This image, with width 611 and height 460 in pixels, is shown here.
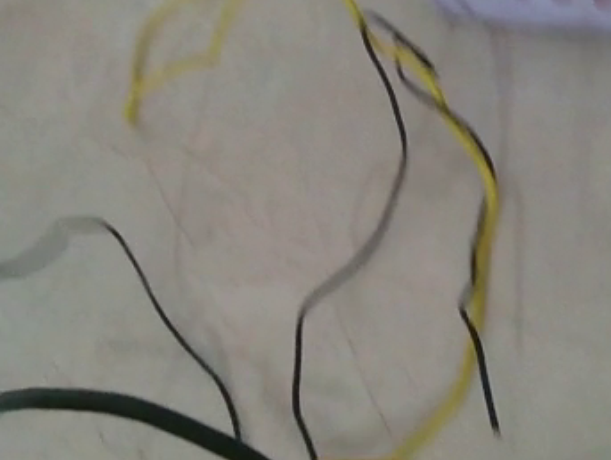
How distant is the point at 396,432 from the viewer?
193 millimetres

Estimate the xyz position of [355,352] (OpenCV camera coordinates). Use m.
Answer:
(0.015, 0.037, 0.212)

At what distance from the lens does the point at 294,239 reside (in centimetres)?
24.5

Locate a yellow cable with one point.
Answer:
(490,207)

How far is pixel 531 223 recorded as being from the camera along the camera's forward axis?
0.206m

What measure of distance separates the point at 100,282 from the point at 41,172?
0.281 ft

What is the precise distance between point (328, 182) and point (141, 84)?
129mm

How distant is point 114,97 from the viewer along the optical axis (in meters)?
0.340

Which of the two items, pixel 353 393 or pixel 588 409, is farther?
pixel 353 393

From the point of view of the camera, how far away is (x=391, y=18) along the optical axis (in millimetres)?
279

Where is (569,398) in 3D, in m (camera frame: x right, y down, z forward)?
(0.068, 0.044, 0.176)

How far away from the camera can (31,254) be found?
1.010 ft

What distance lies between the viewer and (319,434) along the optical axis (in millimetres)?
204

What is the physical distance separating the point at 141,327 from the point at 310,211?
0.074 metres

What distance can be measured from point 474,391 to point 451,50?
0.424 ft

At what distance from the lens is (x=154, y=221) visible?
0.925 ft

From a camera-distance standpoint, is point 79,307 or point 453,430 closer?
point 453,430

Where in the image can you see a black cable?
[150,419]

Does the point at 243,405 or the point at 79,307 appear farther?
the point at 79,307
